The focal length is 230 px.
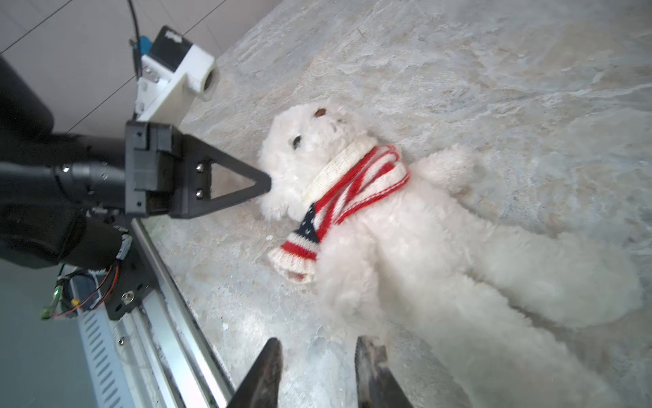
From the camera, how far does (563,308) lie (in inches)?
6.37

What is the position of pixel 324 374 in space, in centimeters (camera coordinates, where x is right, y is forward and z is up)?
(1.0, 22.7, -14.3)

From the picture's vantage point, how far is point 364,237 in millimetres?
181

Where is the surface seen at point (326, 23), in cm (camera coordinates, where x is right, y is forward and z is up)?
(2.5, 46.4, 37.1)

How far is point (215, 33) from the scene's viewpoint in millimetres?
553

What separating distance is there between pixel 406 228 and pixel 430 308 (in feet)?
0.19

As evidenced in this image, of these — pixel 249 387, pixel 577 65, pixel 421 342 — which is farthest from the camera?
pixel 577 65

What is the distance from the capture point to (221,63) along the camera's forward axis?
509 mm

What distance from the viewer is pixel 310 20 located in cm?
48.3

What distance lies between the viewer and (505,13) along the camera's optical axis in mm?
352

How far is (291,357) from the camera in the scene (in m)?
0.24

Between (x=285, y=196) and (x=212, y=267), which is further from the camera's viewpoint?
(x=212, y=267)

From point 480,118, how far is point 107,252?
52.9cm

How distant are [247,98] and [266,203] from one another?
11.68 inches

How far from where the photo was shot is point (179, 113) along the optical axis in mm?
213

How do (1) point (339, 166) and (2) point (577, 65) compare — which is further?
(2) point (577, 65)

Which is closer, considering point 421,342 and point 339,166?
point 339,166

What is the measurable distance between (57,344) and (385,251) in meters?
0.46

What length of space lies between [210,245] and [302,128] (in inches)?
8.26

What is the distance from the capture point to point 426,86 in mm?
335

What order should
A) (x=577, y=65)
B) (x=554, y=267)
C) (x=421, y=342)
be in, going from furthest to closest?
1. (x=577, y=65)
2. (x=421, y=342)
3. (x=554, y=267)

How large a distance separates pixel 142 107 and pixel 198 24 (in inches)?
18.84

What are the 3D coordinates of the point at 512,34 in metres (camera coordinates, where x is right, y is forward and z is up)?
(0.287, 0.333, 0.251)
